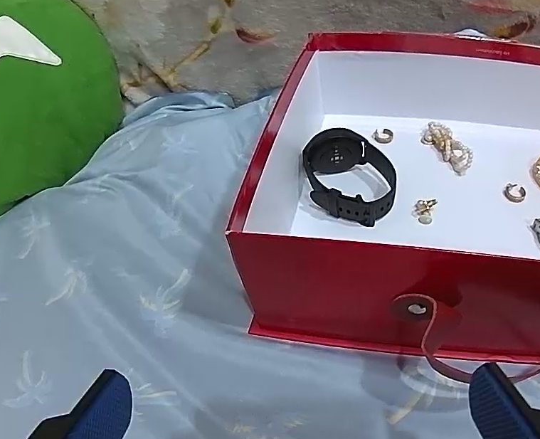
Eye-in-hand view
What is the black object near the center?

It is a black watch with its strap fastened in a loop.

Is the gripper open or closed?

The gripper is open, with its two dark tips far apart.

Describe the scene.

An open red box with a white interior sits on light blue patterned fabric. Inside it are a black watch and several small pieces of gold-toned jewelry. A rounded green object with a white shape on it is at the upper left, in front of a floral-patterned background.

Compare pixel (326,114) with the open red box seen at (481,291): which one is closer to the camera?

open red box seen at (481,291)

